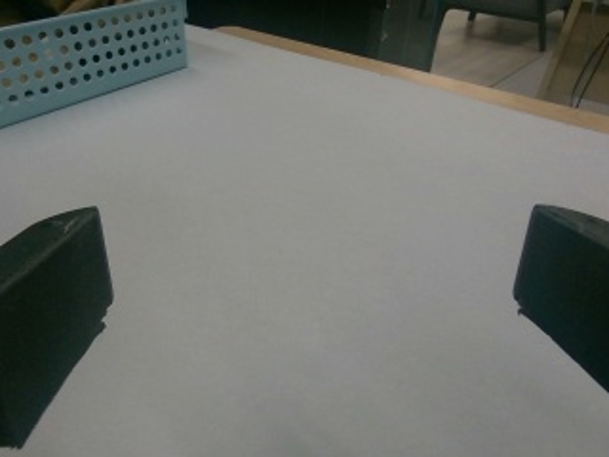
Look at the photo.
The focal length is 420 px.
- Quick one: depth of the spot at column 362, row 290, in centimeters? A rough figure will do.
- approximately 23 centimeters
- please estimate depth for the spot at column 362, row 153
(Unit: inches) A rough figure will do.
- approximately 14 inches
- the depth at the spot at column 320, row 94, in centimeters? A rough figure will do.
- approximately 45 centimeters
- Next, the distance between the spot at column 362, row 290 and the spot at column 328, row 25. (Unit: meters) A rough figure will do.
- approximately 1.43 meters
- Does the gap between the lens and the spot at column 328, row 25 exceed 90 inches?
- no
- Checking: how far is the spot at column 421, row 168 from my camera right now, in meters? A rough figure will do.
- approximately 0.33 meters
